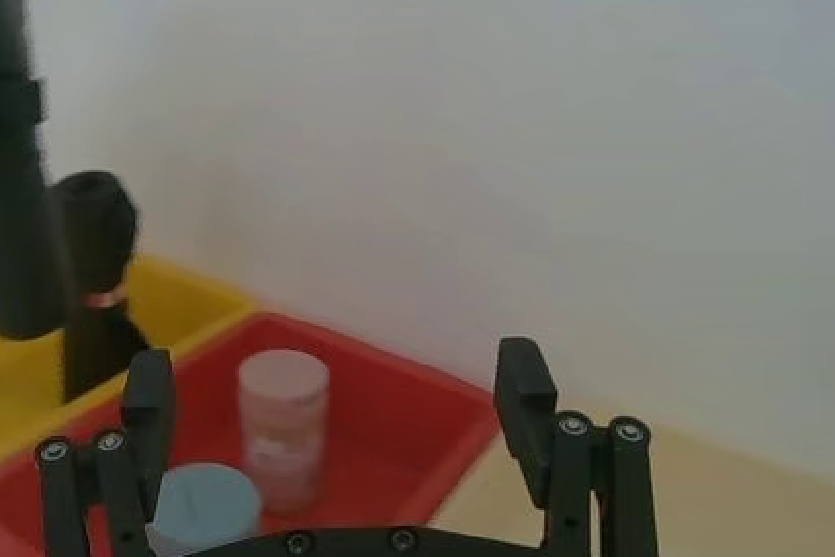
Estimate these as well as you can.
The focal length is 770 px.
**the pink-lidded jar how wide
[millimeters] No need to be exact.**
43 millimeters

